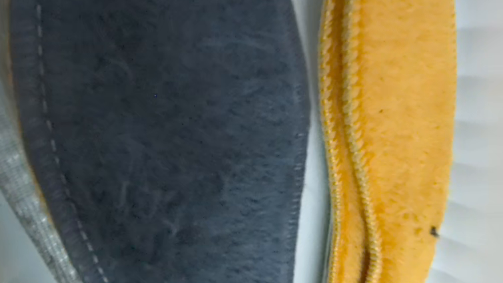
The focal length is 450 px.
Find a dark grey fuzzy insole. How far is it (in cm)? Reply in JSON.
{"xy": [153, 27], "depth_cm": 10.7}
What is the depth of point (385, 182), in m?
0.187
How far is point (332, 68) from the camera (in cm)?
16.8
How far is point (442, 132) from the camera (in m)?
0.211
